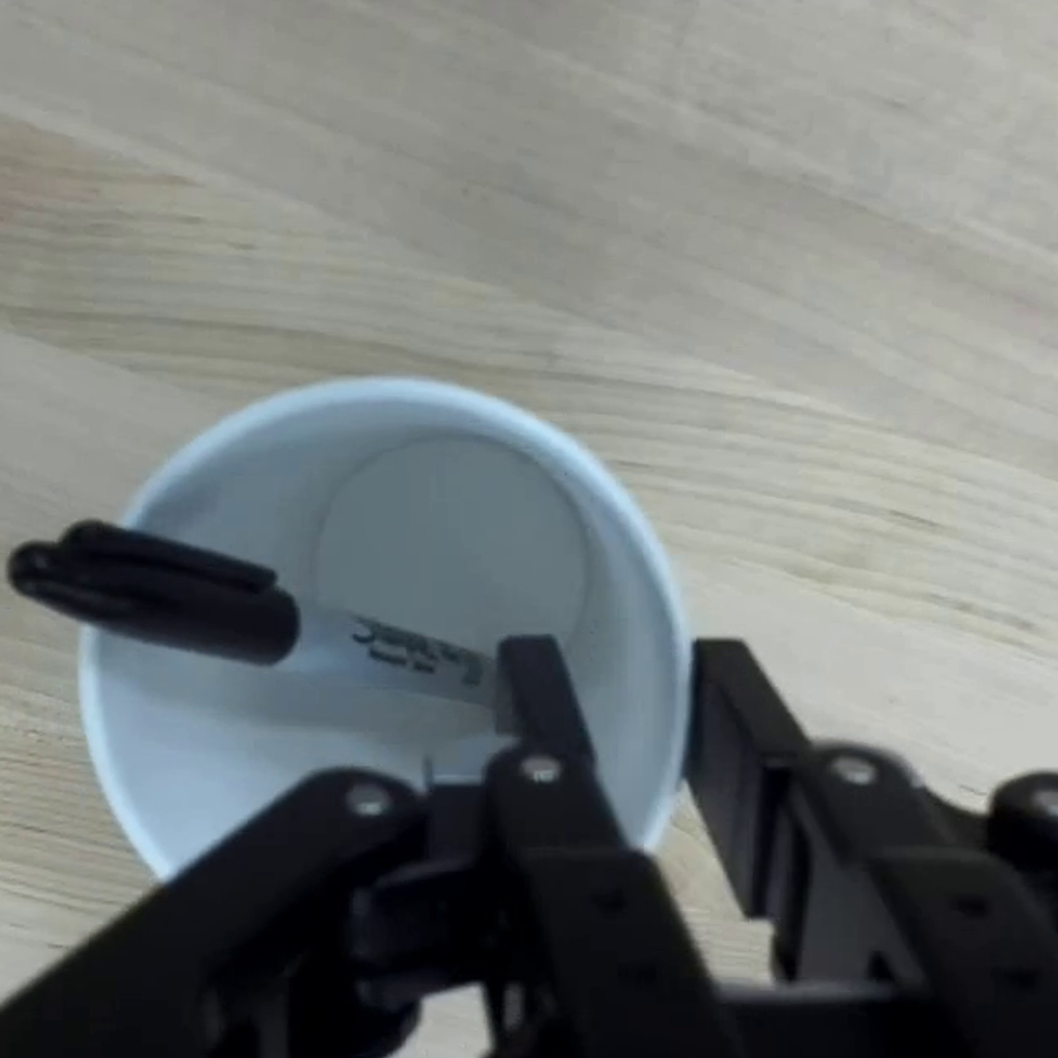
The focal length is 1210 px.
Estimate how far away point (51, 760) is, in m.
0.284
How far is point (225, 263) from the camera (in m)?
0.265
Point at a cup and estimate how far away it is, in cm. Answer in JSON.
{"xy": [431, 514], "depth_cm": 26.8}
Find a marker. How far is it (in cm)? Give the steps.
Pixel: (175, 596)
Endpoints: (243, 661), (266, 569)
Size in pixels = sqrt((266 - 243)**2 + (661 - 569)**2) = 95 px
Physical size ~ 1.4 cm
Distance from the camera = focal length * physical size / size in pixels = 1210 * 1.4 / 95 = 17.8 cm
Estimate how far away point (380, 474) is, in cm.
26.7
